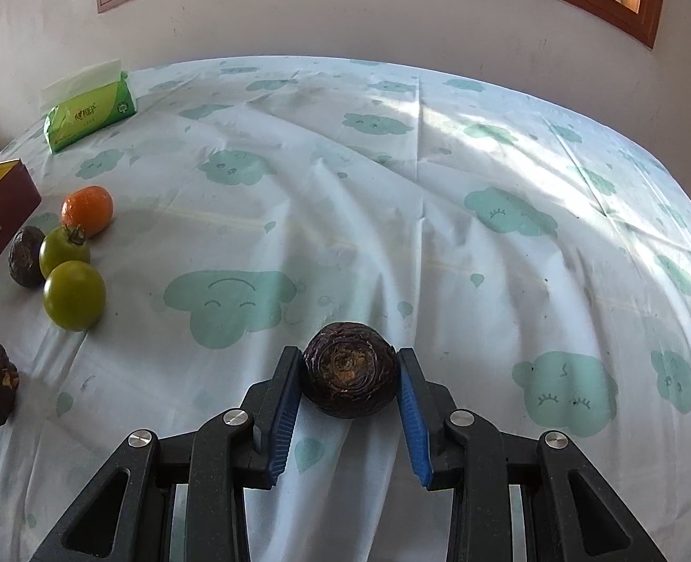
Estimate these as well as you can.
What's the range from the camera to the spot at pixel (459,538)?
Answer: 4.3 cm.
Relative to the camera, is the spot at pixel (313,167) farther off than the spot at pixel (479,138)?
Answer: No.
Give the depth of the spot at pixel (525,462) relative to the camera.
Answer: 6.3 cm.
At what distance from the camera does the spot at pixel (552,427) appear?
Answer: 10.9 cm.
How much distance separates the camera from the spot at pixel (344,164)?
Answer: 22.1 cm.
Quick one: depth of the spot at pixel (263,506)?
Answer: 9.1 cm.
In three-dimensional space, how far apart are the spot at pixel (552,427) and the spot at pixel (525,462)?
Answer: 6.7 cm.
